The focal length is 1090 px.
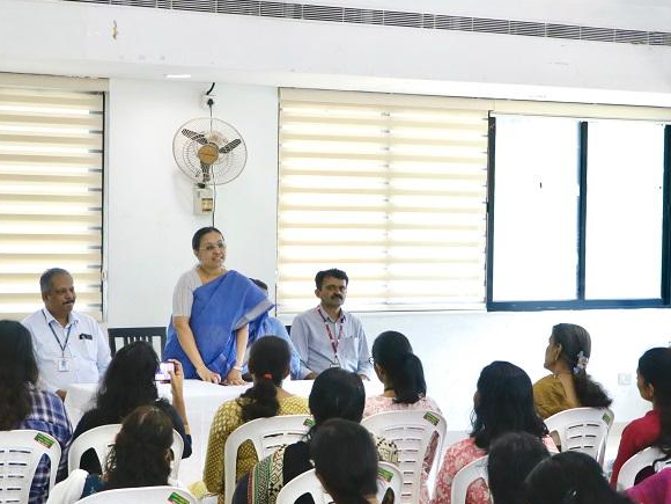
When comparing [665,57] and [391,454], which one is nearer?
[391,454]

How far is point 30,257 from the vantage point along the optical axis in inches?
264

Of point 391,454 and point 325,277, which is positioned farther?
point 325,277

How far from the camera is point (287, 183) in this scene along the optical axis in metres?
7.39

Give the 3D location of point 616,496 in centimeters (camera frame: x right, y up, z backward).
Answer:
(61, -53, -238)

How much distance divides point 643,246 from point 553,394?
14.5ft

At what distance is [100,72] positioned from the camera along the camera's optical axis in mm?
6591

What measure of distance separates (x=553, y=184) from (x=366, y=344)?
2.54 meters

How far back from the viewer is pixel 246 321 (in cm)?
596

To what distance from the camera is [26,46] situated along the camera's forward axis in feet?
19.4

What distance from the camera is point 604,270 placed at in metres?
8.70

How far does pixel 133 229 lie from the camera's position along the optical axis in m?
6.91

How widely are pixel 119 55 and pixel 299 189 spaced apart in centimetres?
173

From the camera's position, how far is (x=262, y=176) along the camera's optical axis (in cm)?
724

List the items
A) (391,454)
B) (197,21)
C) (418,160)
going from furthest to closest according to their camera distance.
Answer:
1. (418,160)
2. (197,21)
3. (391,454)

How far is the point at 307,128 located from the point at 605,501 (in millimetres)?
5318

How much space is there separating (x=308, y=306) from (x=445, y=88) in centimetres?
175

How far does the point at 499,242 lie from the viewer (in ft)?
27.2

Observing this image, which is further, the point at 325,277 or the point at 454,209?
the point at 454,209

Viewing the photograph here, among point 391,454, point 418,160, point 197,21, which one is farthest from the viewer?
point 418,160

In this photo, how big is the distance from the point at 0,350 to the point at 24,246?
3211 mm

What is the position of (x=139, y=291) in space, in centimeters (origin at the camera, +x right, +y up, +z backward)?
(-125, -25, -694)

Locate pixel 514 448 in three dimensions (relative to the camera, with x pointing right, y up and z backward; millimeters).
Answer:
(456, -502, -2801)
